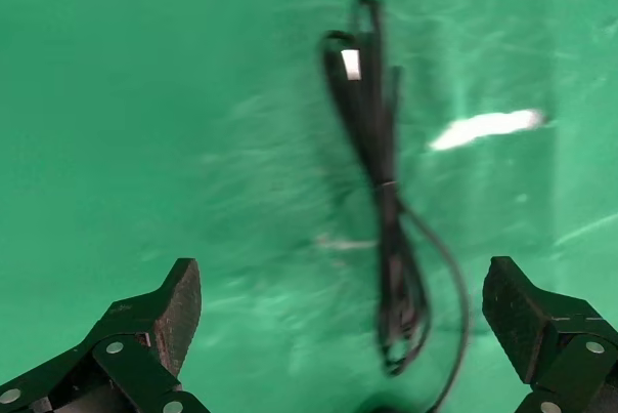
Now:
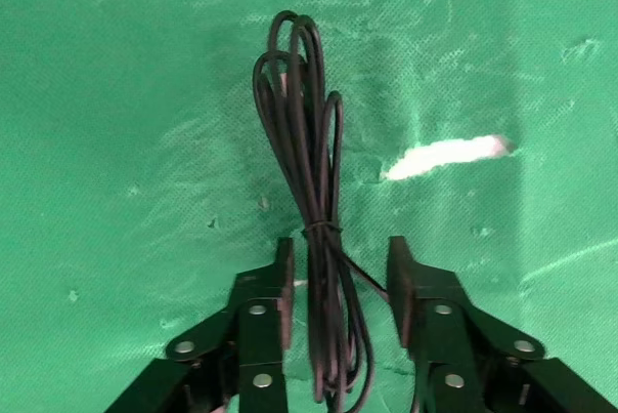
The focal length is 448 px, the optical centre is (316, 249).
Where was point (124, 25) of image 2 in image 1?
[201, 8]
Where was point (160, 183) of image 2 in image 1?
[229, 152]
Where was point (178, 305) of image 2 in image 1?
[240, 265]
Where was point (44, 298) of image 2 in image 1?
[122, 257]
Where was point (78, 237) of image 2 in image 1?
[155, 201]
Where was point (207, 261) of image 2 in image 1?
[269, 224]
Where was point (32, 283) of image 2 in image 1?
[112, 243]
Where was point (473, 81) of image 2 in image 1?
[512, 59]
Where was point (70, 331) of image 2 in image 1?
hidden
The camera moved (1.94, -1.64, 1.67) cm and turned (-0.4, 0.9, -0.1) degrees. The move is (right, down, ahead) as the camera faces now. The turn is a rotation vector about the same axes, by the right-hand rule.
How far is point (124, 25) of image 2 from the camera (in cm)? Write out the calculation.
In image 1: (201, 8)
Lens distortion: small
Without the rotation = (201, 8) rotated by (0.4, -0.9, 0.1) degrees = (193, 3)
Shift in x = 193 - 124 = 69 px
Pixels from centre = 193 - 316 = -123 px
Depth = (focal length * move right - pixels from centre * move ahead) / shift = (448 * 1.94 - (-123) * 1.67) / 69 = (869.12 - (-205.41)) / 69 = 1074.53 / 69 = 15.6 cm
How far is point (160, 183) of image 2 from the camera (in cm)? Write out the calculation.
In image 1: (229, 152)
Lens distortion: small
Without the rotation = (229, 152) rotated by (0.4, -0.9, 0.1) degrees = (222, 148)
Shift in x = 222 - 160 = 62 px
Pixels from centre = 222 - 316 = -94 px
Depth = (focal length * move right - pixels from centre * move ahead) / shift = (448 * 1.94 - (-94) * 1.67) / 62 = (869.12 - (-156.98)) / 62 = 1026.1 / 62 = 16.5 cm
